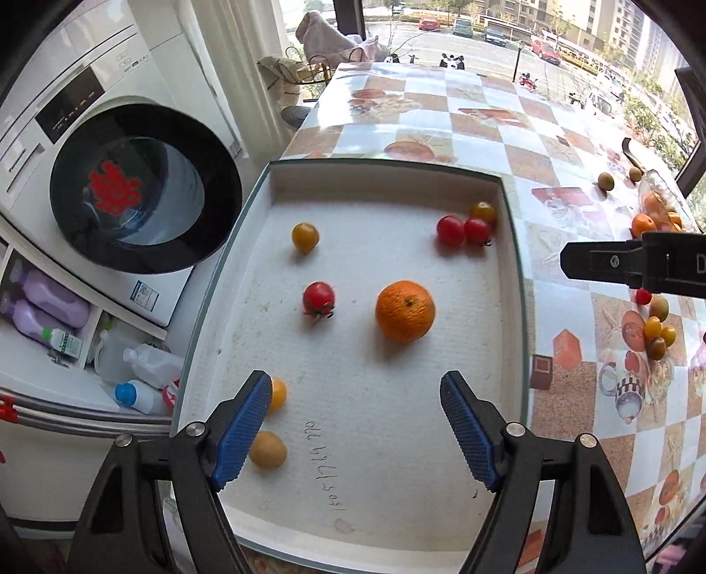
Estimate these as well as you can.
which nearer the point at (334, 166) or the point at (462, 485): point at (462, 485)
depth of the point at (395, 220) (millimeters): 216
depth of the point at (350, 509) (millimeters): 135
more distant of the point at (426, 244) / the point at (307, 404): point at (426, 244)
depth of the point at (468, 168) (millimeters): 240
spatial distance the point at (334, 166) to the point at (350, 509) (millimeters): 262
